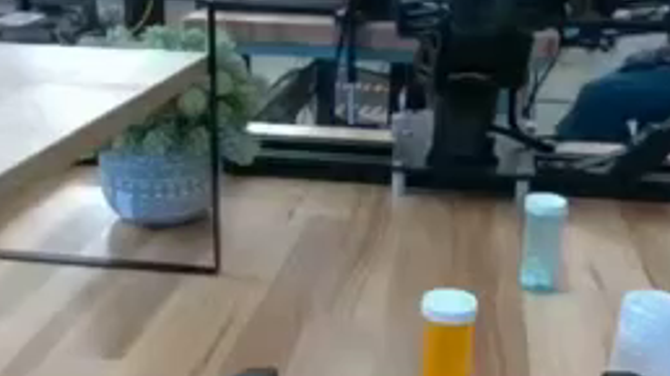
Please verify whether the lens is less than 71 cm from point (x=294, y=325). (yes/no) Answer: yes
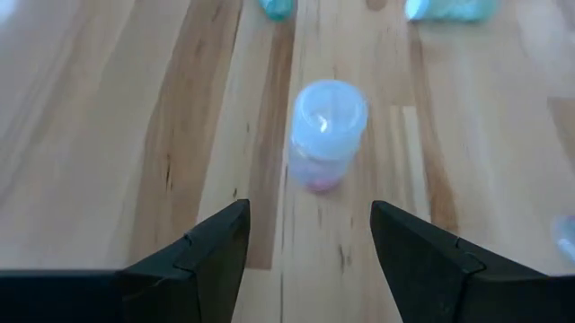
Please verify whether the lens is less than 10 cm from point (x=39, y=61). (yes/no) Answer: no
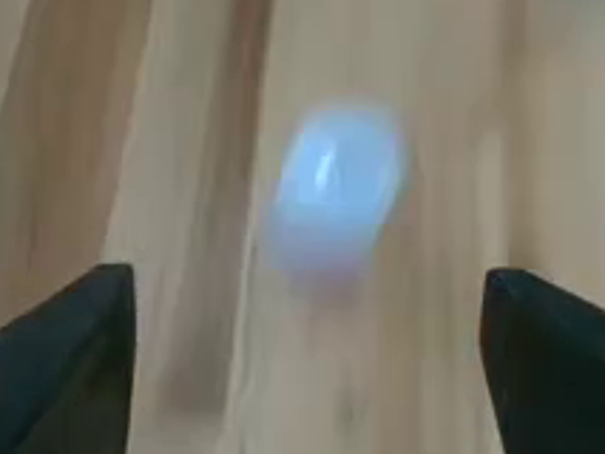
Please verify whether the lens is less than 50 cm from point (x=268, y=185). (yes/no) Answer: yes
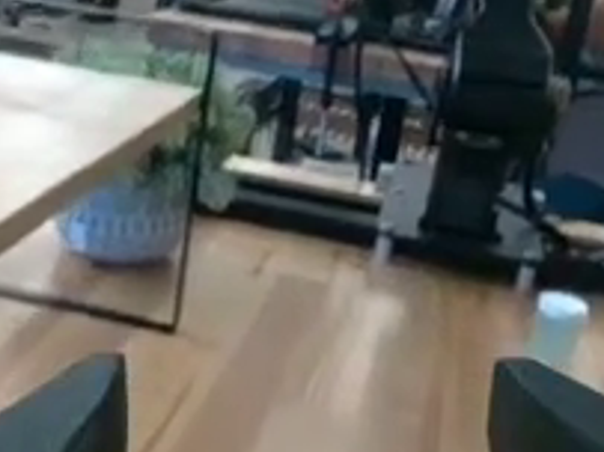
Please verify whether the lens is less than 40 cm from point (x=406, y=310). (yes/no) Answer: no
